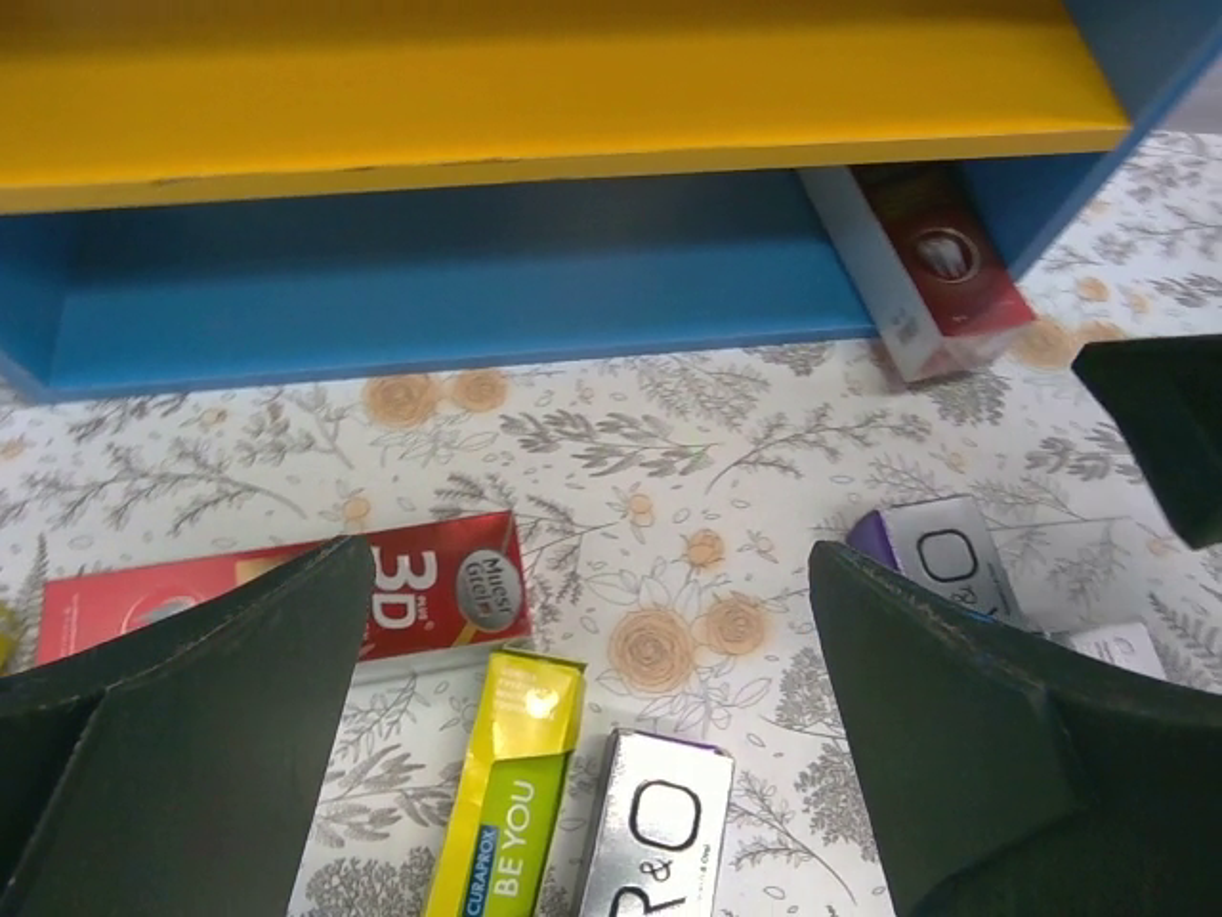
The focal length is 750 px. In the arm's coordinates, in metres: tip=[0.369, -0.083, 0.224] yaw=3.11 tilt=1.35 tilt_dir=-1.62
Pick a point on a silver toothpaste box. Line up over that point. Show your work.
Silver toothpaste box: at (652, 860)
Going straight down, the gripper lands at: (559, 700)
Gap right in the image ≈ 0.035 m
Gap up in the image ≈ -0.058 m
Image right, in the arm's axes = (cos(yaw), sin(yaw)) = (cos(3.11), sin(3.11)) = (-1.000, 0.032)
Image up, in the arm's axes = (-sin(yaw), cos(yaw)) = (-0.032, -1.000)
Move = gap right × image right + gap up × image up = 0.035 × (-1.000, 0.032) + (-0.058) × (-0.032, -1.000) = (-0.033, 0.059) m
Goal = tip + move = (0.369, -0.083) + (-0.033, 0.059) = (0.336, -0.024) m
Distance to move = √((-0.033)² + 0.059²) = 0.068 m
Lined up before the move (within 0.02 m)? 0.068 ≥ 0.02, so no
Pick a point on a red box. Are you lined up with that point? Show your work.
Red box: at (447, 591)
Going straight down, the gripper lands at: (559, 700)
Gap right in the image ≈ -0.047 m
Gap up in the image ≈ 0.042 m
Image right, in the arm's axes = (cos(yaw), sin(yaw)) = (cos(3.11), sin(3.11)) = (-1.000, 0.032)
Image up, in the arm's axes = (-sin(yaw), cos(yaw)) = (-0.032, -1.000)
Move = gap right × image right + gap up × image up = -0.047 × (-1.000, 0.032) + 0.042 × (-0.032, -1.000) = (0.046, -0.044) m
Goal = tip + move = (0.369, -0.083) + (0.046, -0.044) = (0.415, -0.127) m
Distance to move = √(0.046² + (-0.044)²) = 0.064 m
Lined up (within 0.02 m)? 0.064 ≥ 0.02, so no
